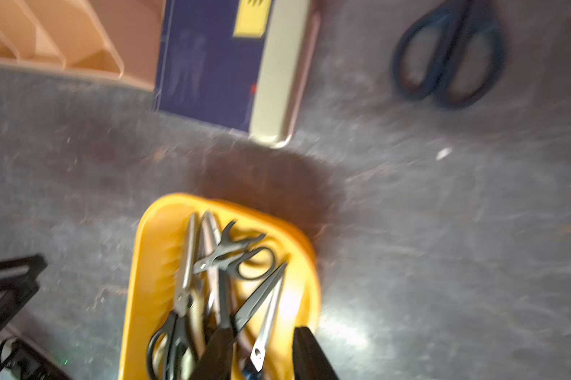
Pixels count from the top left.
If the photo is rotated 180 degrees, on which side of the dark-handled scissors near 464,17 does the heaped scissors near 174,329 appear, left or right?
right
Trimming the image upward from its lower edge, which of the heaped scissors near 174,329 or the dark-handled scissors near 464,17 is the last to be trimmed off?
the dark-handled scissors
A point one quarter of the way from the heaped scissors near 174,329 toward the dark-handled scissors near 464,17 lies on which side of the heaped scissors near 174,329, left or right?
right
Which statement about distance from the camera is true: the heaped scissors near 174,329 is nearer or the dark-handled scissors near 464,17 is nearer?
the dark-handled scissors is nearer
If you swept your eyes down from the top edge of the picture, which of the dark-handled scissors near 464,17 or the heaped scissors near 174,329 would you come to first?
the dark-handled scissors
